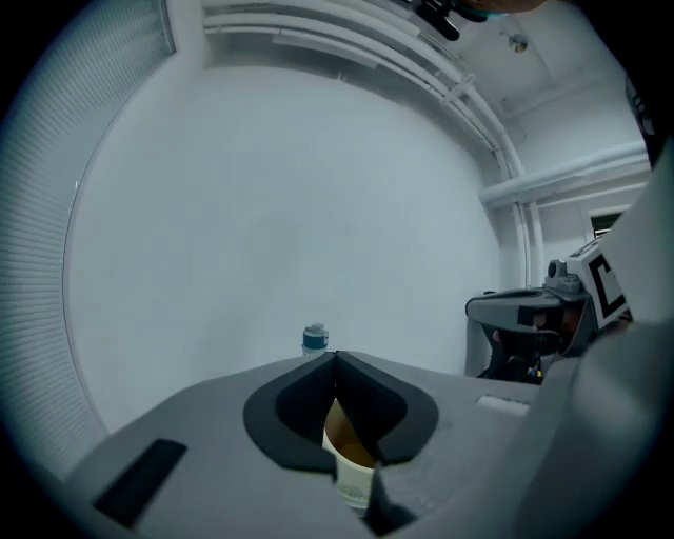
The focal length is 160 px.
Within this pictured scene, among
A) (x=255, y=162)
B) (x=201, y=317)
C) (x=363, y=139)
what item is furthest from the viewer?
(x=363, y=139)

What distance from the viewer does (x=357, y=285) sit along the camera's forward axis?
30.06 inches

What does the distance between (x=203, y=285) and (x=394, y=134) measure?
1477 millimetres

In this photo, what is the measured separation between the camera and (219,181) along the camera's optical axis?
0.536m

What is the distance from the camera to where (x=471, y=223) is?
1167 millimetres

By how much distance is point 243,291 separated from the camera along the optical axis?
1.896 ft

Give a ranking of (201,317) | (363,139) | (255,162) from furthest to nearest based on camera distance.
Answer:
1. (363,139)
2. (255,162)
3. (201,317)

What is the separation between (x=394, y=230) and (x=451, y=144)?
144.9cm

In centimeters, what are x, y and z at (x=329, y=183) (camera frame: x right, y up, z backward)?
(-3.5, 43.2, -72.8)

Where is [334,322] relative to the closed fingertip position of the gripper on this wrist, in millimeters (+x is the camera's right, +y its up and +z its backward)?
(-16, -188, -606)

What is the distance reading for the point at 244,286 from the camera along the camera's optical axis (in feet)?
1.902

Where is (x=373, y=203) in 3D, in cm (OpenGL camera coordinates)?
(20.2, 36.5, -81.3)

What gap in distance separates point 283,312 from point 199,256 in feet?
1.353

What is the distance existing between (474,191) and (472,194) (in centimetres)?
9.9

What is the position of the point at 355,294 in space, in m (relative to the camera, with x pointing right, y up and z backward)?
(0.093, -0.114, -0.758)

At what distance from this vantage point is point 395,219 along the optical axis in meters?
0.861

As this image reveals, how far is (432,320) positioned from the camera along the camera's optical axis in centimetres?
93.7

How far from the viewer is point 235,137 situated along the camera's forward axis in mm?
551

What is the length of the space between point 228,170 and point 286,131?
1.240ft

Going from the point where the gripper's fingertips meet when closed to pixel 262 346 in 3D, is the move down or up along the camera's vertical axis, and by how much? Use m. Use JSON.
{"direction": "down", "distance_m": 0.267}

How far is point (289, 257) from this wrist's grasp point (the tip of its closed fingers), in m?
0.590

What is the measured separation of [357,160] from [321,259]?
61.2 centimetres

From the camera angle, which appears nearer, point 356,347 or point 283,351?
point 283,351

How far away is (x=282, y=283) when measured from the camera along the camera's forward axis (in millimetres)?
639

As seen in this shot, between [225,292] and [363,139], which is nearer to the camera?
[225,292]

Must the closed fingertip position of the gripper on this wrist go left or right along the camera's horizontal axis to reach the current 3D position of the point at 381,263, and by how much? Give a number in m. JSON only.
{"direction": "right", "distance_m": 0.232}

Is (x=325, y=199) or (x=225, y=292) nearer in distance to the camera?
(x=225, y=292)
